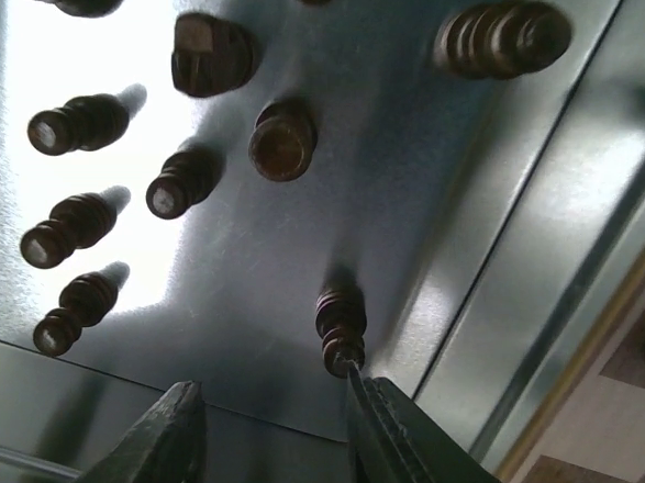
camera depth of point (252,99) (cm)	12.6
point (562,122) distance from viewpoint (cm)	12.8
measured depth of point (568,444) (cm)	14.5
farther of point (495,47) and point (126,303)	point (126,303)
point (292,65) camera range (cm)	12.3
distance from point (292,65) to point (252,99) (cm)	1.4
